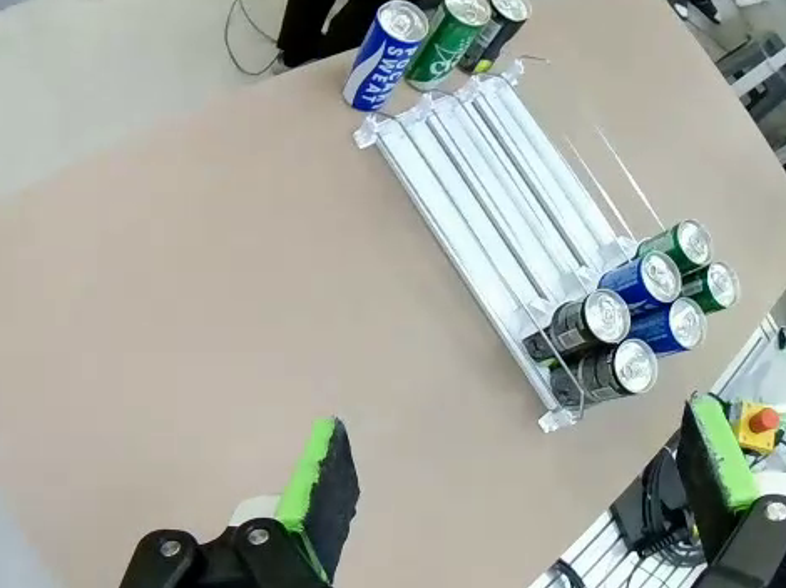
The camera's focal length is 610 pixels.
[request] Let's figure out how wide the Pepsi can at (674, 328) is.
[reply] Roughly 4.4 cm.
